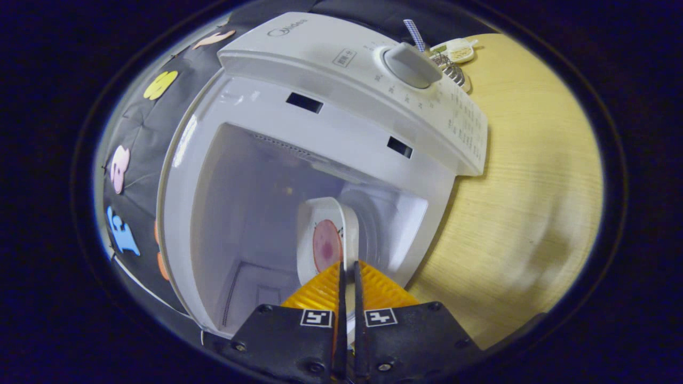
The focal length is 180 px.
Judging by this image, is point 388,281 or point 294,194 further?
point 294,194

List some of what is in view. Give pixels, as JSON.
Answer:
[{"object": "tray", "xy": [460, 50]}, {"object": "control dial", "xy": [411, 65]}, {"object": "white plate", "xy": [306, 240]}]

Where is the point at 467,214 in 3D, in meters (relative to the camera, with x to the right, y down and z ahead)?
(0.122, 0.020, 0.134)

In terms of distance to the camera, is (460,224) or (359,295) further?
(460,224)

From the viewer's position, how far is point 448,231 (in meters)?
0.15

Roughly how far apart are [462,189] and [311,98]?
16.8 centimetres

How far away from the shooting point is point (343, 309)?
0.07 m

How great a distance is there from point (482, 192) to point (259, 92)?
0.21 meters

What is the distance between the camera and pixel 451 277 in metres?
0.12

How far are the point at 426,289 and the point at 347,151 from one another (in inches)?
6.69

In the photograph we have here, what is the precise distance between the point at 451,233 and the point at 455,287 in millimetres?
63

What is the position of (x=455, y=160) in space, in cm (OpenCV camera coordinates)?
(9.4, -3.4, 11.8)

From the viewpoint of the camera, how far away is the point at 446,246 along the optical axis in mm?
143

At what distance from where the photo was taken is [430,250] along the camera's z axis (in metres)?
0.16

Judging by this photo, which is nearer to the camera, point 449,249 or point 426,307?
point 426,307

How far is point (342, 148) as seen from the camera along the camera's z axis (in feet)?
0.36

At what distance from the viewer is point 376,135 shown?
11.4 centimetres

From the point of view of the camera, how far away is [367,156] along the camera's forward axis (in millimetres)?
115
